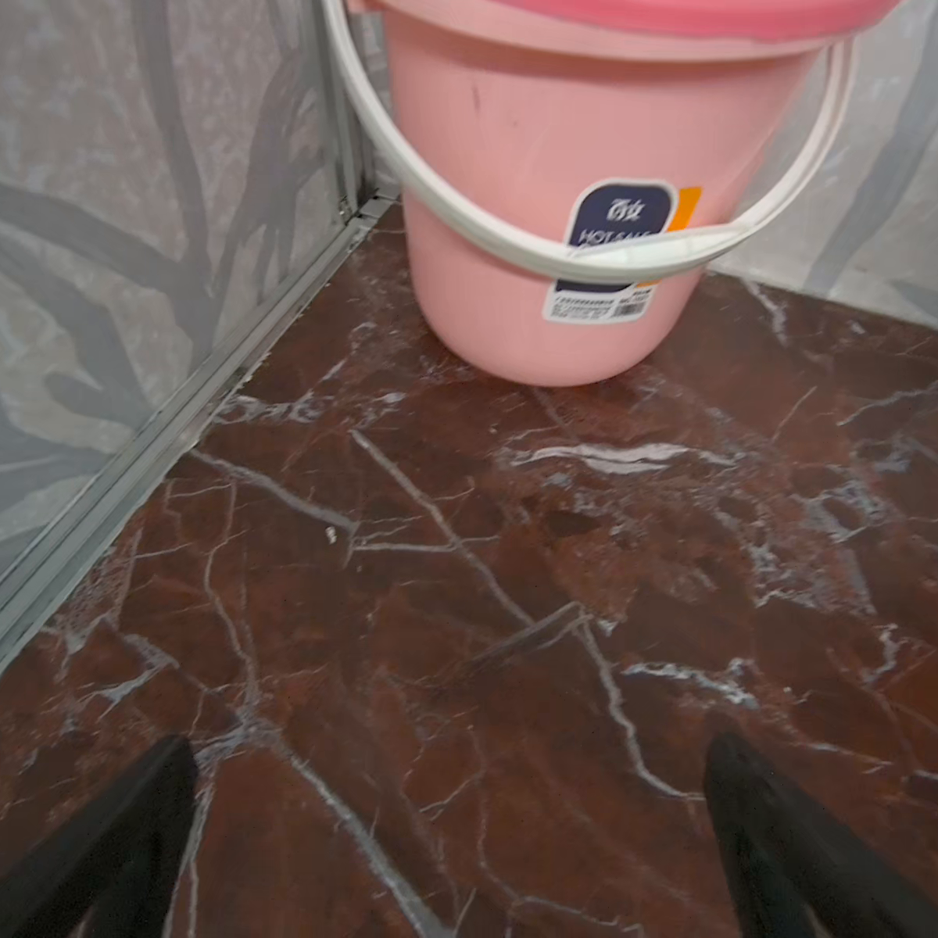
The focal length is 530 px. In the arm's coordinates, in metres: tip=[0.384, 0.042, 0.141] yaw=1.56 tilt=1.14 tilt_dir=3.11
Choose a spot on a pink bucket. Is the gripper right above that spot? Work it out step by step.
Pink bucket: pixel (577, 148)
Going straight down, the gripper lands at: (431, 837)
Offset right in the image ≈ 0.047 m
Offset up in the image ≈ 0.186 m
Image right, in the arm's axes = (cos(yaw), sin(yaw)) = (cos(1.56), sin(1.56)) = (0.011, 1.000)
Image up, in the arm's axes = (-sin(yaw), cos(yaw)) = (-1.000, 0.011)
Move = offset right · image right + offset up · image up = 0.047 · (0.011, 1.000) + 0.186 · (-1.000, 0.011) = (-0.185, 0.049) m
New position = tip + move = (0.384, 0.042) + (-0.185, 0.049) = (0.199, 0.091) m
Distance to move = √((-0.185)² + 0.049²) = 0.191 m
Lined up (within 0.02 m)? 0.191 ≥ 0.02, so no
